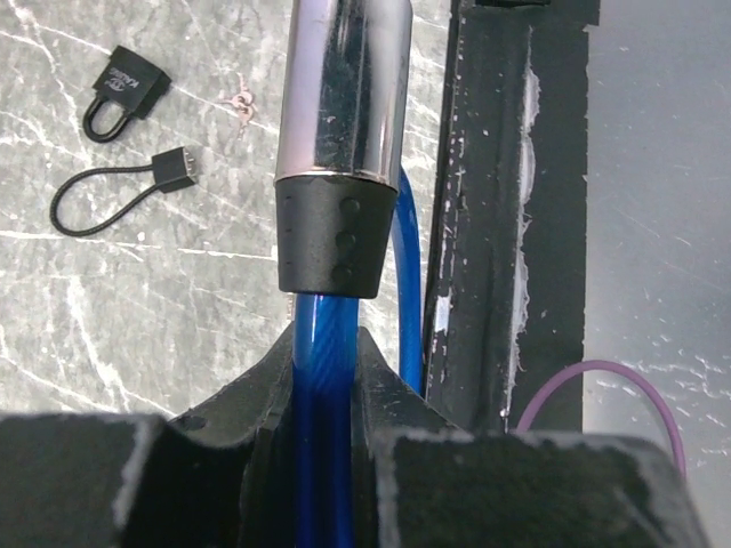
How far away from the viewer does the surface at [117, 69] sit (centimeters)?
44.4 cm

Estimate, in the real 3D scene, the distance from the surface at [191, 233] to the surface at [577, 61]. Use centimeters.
37.7 cm

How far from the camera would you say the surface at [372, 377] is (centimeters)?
9.9 cm

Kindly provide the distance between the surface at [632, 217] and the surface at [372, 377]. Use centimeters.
38.8 cm

